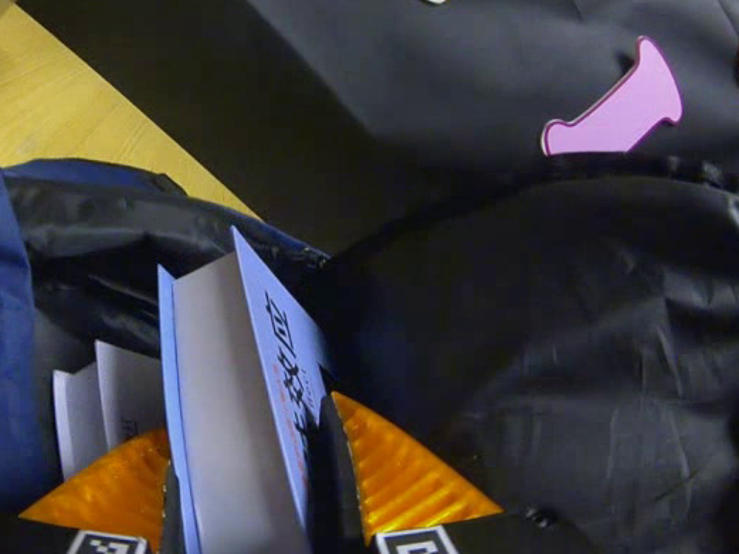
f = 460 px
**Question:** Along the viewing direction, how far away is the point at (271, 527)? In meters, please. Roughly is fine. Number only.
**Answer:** 0.09

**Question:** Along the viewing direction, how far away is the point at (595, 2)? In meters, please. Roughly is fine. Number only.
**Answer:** 0.42

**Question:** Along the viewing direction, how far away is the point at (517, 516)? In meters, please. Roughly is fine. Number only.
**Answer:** 0.08

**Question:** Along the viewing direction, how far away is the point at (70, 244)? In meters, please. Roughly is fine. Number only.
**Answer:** 0.16

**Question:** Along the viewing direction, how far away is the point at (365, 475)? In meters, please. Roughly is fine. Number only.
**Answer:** 0.11

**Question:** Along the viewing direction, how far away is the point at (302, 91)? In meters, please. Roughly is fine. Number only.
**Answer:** 0.43

